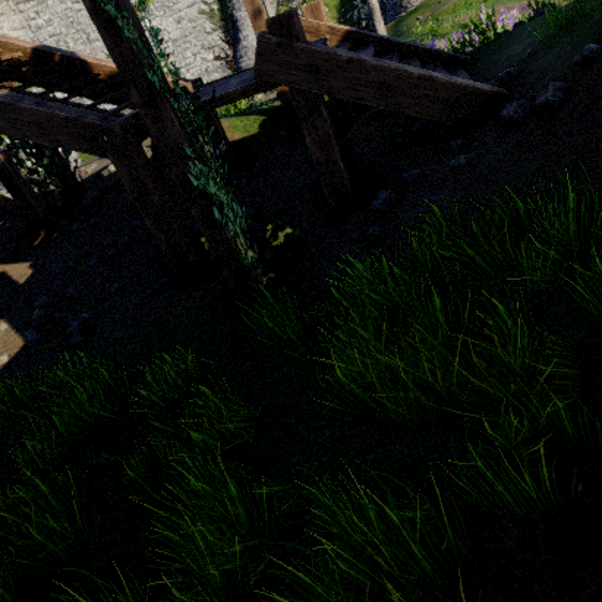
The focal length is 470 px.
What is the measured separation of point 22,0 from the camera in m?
30.5

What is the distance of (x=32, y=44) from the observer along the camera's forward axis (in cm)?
916

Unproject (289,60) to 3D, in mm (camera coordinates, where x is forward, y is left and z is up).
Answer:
(5722, 116, 2969)

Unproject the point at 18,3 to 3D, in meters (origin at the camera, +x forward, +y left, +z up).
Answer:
(30.67, 17.87, 19.04)

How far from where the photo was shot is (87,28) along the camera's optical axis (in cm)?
3087

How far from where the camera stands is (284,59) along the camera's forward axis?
5.72m

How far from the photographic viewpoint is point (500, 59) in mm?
6846

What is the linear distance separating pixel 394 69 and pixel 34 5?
1368 inches

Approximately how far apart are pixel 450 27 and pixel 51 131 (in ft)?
41.2

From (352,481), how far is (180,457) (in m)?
1.89

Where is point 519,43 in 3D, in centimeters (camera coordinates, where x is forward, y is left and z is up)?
(685, -336, 394)

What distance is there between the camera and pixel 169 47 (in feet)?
101

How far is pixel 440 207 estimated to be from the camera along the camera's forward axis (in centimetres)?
497

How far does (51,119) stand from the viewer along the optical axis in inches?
261

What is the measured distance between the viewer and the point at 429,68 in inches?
306
